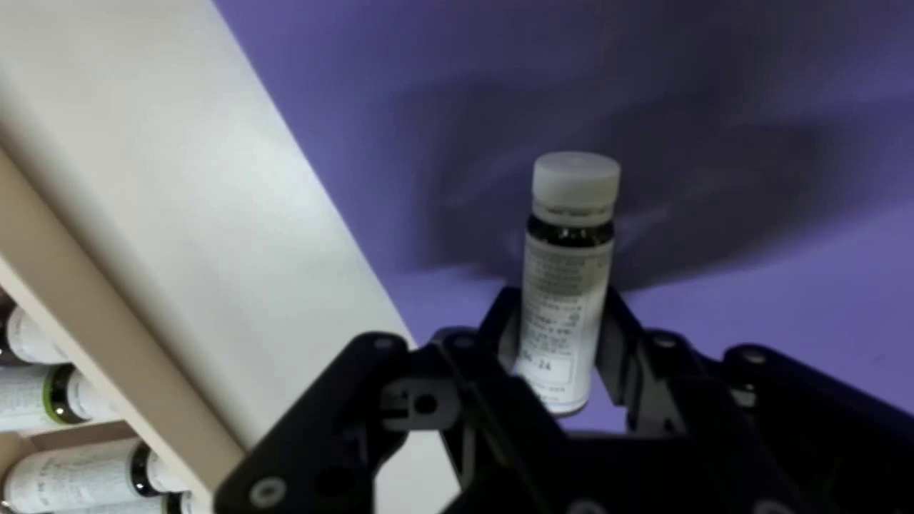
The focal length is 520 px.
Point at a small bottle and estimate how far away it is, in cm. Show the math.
Pixel: (569, 279)
Edge pixels: (522, 279), (607, 288)
Size in the image = √((607 − 522)² + (288 − 279)²) = 85 px
Physical size ≈ 2.4 cm
Distance = focal length × physical size / size in the image = 520 × 2.4 / 85 = 14.7 cm
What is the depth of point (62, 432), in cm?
20.8
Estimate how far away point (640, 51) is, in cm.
13.0
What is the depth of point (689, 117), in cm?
13.9
